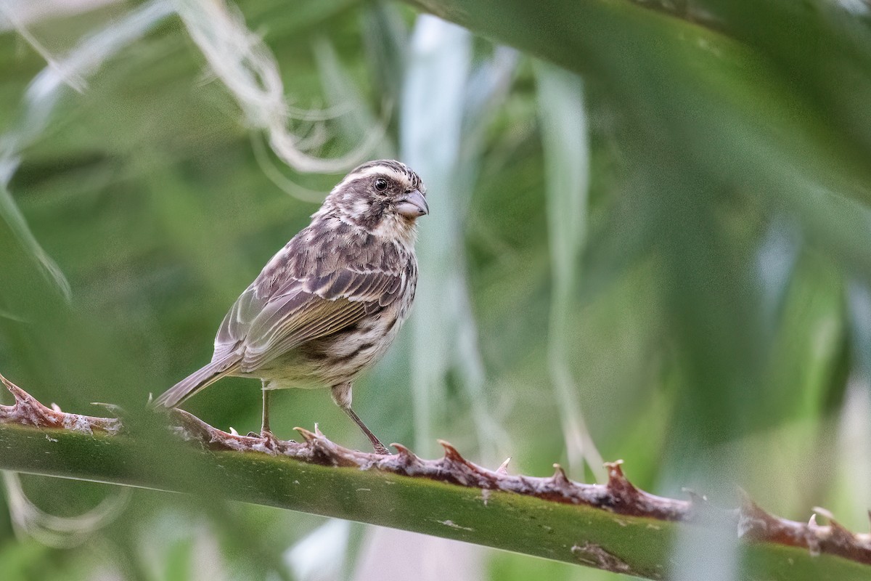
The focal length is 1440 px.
The span of the bird at x=326, y=295 from edge to edge is 51 millimetres.
The distance from the camera to the bird at x=326, y=295 comes out to 497 millimetres.
